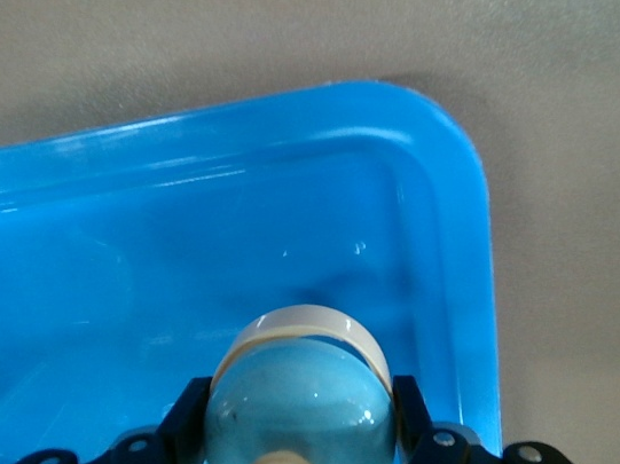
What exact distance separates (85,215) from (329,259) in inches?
3.78

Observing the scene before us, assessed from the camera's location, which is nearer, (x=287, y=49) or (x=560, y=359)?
(x=287, y=49)

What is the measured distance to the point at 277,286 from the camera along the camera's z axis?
17.4 cm

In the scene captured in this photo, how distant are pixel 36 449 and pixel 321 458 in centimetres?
19.0

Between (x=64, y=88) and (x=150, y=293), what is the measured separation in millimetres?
82

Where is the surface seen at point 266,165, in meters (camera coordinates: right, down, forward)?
(-0.015, -0.023, 0.156)

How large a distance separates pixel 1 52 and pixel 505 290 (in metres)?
0.20

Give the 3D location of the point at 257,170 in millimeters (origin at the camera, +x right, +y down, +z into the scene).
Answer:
(-18, -22, 158)

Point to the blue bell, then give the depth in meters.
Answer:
[299, 415], 0.112 meters

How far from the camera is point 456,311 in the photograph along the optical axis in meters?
0.14

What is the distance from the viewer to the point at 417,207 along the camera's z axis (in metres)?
0.15

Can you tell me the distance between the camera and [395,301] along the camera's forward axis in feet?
0.55

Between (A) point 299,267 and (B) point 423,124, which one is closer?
(B) point 423,124

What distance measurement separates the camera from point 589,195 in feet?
0.48

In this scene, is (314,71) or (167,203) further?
(167,203)

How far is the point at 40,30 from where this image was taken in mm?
152

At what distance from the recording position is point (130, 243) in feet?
0.58

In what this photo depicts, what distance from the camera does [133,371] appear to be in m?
0.20
